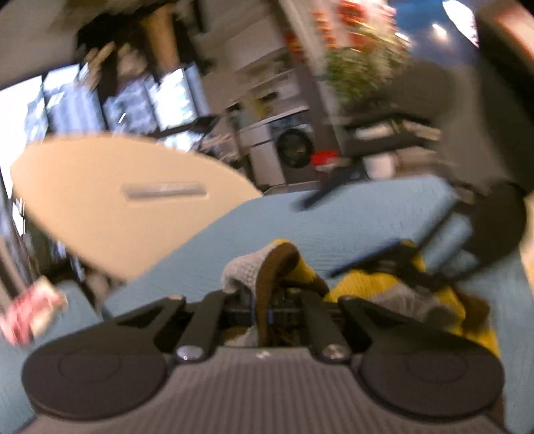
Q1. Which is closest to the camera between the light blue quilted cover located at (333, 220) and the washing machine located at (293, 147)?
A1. the light blue quilted cover

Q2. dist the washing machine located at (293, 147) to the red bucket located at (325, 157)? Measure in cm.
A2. 52 centimeters

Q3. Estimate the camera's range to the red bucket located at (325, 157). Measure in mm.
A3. 2391 millimeters

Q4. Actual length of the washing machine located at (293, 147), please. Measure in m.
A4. 0.81 meters

